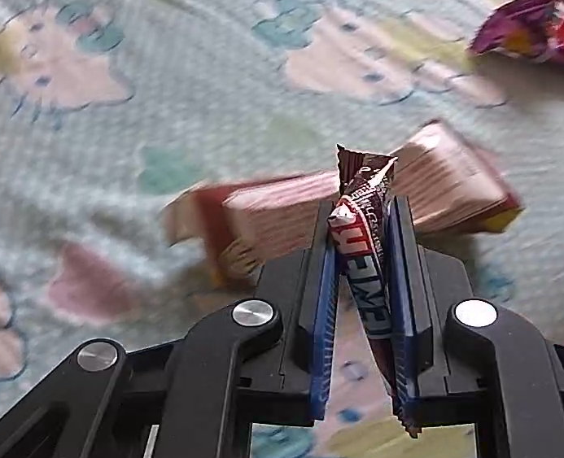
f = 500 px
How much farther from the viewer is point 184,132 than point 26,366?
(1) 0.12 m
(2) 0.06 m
2
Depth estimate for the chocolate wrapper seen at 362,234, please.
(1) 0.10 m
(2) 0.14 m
1
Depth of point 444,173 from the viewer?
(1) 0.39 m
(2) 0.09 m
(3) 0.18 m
3
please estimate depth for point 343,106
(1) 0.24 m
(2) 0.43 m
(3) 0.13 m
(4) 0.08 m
1
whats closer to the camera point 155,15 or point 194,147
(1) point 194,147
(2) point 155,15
1
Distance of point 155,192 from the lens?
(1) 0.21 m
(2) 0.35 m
1
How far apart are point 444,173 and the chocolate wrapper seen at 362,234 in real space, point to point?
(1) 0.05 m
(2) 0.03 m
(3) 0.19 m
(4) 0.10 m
4
